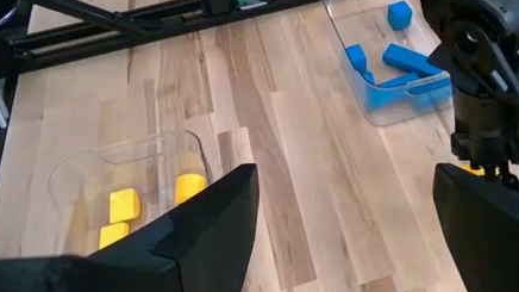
To aim straight at the yellow bar block @ x=189, y=182, how far up or down in the gripper's own frame should the gripper travel? Say it as you would aloud. Answer: twenty centimetres down
How far does the camera sit from the yellow bar block @ x=189, y=182? Say it as you would aloud. Answer: fifty centimetres
Is the yellow bar block @ x=189, y=182 sitting left or right of the fingertips? Answer: left
